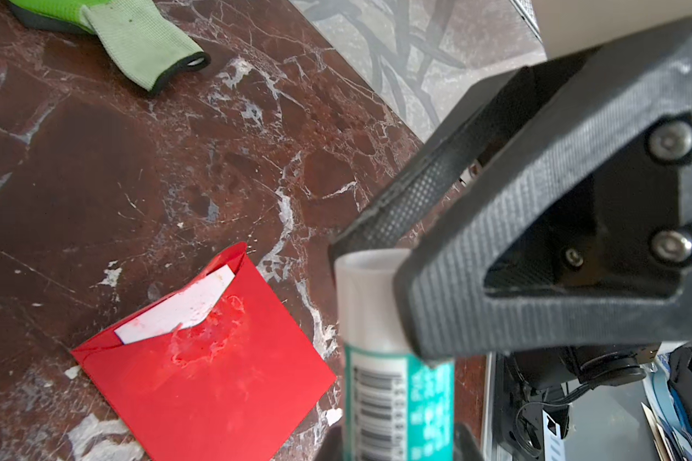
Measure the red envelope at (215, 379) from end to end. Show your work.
Real span ≈ 10.9 cm
Endpoints: (159, 299), (270, 458)
Span in pixels = sqrt((270 - 159)^2 + (458 - 299)^2) = 194 px
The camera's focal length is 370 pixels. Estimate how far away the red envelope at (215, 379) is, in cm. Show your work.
Distance from the camera = focal length * real span / span in pixels = 370 * 10.9 / 194 = 20.8 cm
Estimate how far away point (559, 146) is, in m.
0.064
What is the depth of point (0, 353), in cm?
16.8
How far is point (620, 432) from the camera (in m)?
0.537
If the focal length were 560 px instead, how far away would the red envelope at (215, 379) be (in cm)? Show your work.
Distance from the camera = focal length * real span / span in pixels = 560 * 10.9 / 194 = 31.5 cm
